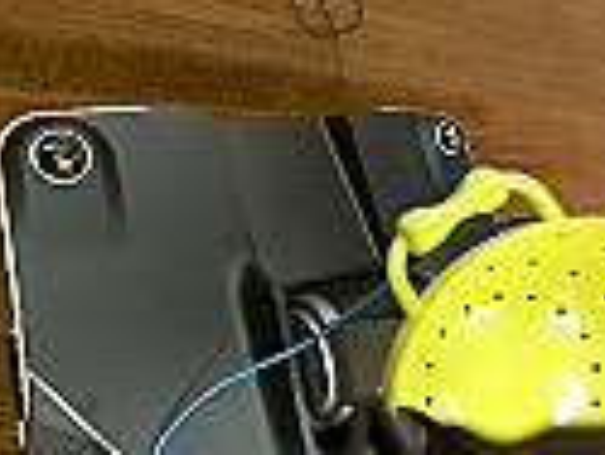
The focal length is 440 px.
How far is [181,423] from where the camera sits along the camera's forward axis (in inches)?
15.78

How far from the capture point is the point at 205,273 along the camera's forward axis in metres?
0.448

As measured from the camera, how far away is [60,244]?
0.407m

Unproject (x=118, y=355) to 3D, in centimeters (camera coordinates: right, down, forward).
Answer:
(-16.6, 11.6, 39.9)

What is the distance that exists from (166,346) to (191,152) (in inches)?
8.14

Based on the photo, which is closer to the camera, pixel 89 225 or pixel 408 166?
pixel 89 225

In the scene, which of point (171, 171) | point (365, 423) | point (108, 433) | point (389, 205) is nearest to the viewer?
point (365, 423)

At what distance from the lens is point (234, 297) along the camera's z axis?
1.473 ft

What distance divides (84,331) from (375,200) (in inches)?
14.79

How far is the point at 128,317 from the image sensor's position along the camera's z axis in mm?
411

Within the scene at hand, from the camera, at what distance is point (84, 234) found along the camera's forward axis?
1.371ft

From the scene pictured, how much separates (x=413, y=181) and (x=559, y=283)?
0.511m

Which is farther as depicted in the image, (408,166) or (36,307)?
(408,166)

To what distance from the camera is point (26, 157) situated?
0.416 m

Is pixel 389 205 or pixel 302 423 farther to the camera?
pixel 389 205

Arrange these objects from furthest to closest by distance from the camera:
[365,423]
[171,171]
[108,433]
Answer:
[171,171], [108,433], [365,423]

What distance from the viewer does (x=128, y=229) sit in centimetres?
43.4

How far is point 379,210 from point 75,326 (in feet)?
1.250

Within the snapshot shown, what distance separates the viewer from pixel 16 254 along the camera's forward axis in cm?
39.1

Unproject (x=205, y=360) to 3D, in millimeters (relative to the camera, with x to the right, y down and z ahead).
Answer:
(-93, 128, 422)

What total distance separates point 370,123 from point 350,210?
0.135 meters

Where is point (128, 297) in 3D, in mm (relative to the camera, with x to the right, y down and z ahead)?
(-164, 66, 416)

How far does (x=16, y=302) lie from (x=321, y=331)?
263mm
